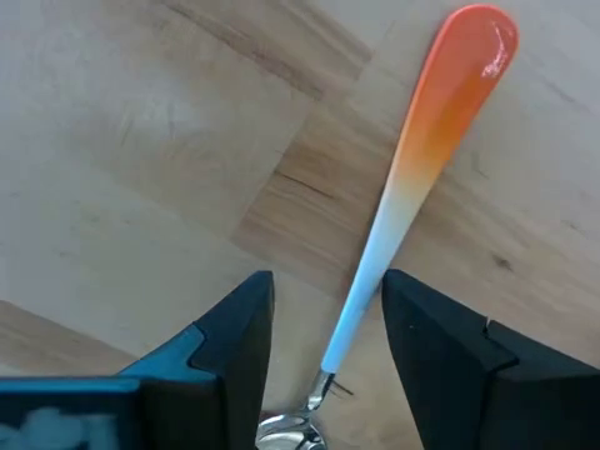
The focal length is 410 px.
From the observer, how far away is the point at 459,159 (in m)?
0.101

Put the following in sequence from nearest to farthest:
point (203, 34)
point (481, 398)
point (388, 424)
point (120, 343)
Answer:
1. point (481, 398)
2. point (203, 34)
3. point (120, 343)
4. point (388, 424)

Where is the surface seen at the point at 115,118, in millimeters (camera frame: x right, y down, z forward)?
(-41, -24, 90)

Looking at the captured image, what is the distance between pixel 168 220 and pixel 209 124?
26mm

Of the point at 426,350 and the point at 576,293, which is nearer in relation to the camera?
the point at 426,350

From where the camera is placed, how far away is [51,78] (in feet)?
0.283

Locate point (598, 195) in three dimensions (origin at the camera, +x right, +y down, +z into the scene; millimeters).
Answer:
(80, -8, 108)

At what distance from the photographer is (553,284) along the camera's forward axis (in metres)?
0.117

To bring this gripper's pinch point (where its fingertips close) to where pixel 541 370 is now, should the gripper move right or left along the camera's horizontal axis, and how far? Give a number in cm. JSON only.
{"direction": "right", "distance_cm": 2.5}

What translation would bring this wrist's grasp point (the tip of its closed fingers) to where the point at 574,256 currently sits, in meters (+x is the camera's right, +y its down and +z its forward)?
(0.067, -0.009, 0.005)

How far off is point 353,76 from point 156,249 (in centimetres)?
6.3

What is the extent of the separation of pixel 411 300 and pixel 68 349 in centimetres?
9.3

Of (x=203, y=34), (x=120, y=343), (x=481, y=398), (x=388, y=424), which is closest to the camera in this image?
(x=481, y=398)

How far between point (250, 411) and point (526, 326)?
89mm

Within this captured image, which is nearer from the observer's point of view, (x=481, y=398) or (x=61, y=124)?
(x=481, y=398)

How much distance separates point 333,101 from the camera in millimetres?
93

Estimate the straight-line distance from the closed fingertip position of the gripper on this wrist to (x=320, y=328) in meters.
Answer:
0.014

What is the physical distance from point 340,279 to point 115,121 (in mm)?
68

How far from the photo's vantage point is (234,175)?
0.320 feet

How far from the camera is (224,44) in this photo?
8.7cm

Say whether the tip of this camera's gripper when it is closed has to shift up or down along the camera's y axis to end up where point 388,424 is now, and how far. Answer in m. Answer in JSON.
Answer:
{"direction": "down", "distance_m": 0.047}

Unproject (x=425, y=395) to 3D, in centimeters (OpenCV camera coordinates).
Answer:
(2.5, 3.5, 8.3)

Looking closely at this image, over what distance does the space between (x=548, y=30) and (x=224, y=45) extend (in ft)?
0.240

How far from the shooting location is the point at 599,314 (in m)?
0.123

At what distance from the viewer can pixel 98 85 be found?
88 millimetres

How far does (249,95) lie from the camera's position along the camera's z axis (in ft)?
0.299
